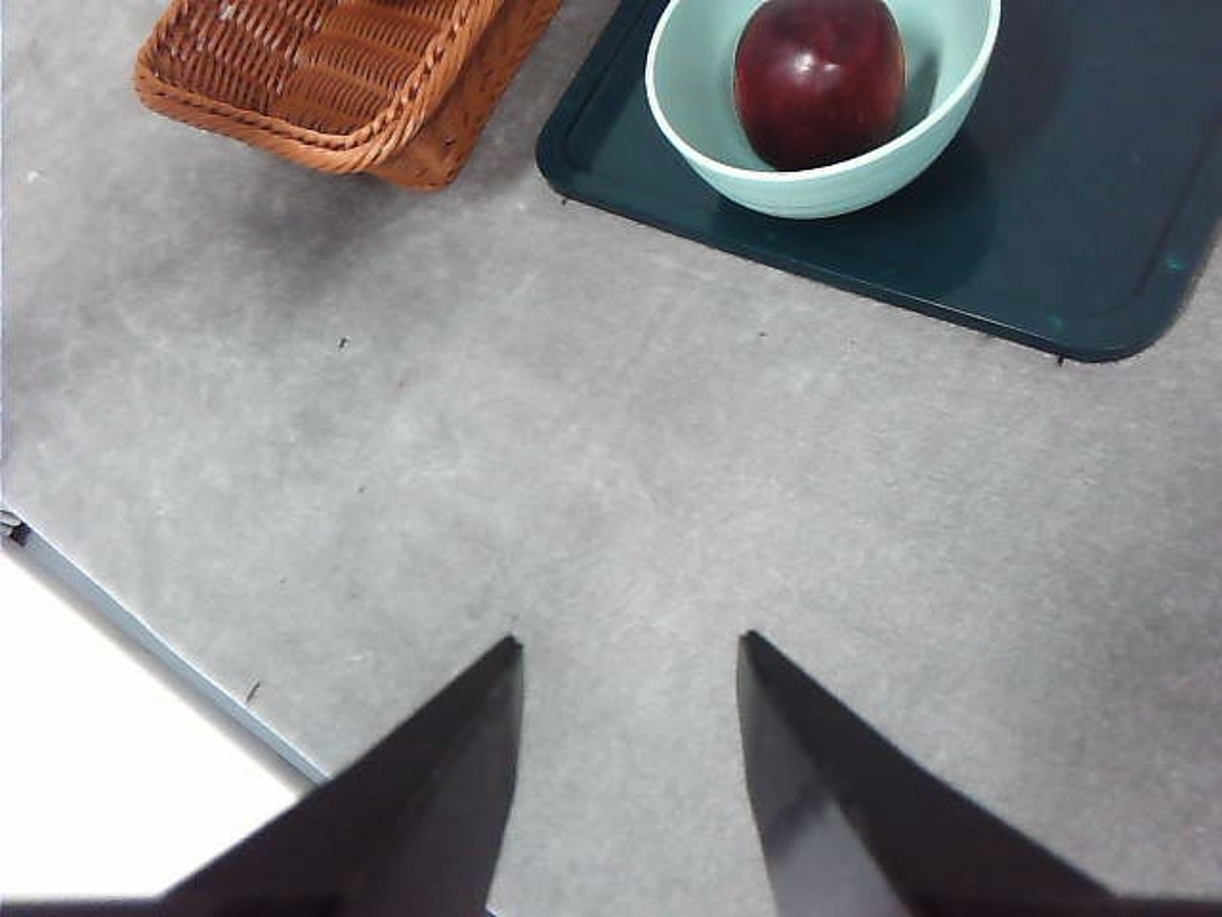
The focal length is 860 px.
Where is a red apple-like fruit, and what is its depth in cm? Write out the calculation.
Pixel: (816, 62)
Edges: (734, 85), (904, 85)
Size in the image = 904 − 734 = 170 px
Physical size ≈ 5.9 cm
Depth = focal length × physical size / size in the image = 860 × 5.9 / 170 = 29.8 cm
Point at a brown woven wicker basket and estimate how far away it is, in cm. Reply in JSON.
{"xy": [302, 85], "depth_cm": 46.2}
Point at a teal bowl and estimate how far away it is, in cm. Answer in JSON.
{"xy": [948, 37], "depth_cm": 30.8}
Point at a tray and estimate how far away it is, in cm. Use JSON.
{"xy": [1058, 230], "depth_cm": 30.2}
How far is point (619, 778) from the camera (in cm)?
29.0
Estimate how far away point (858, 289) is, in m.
0.321
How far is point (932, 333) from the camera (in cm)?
30.9
